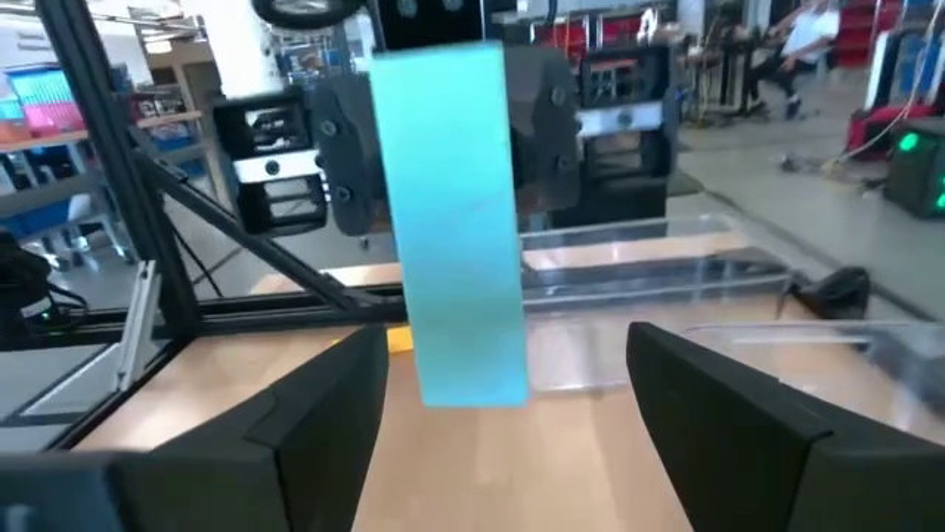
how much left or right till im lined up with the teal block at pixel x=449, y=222 Measured left/right from the fingertips, the teal block at pixel x=449, y=222 sits 15 millimetres to the left.
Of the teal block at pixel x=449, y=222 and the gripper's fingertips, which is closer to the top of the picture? The teal block at pixel x=449, y=222 is closer to the top edge than the gripper's fingertips.
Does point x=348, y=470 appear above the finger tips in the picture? No.
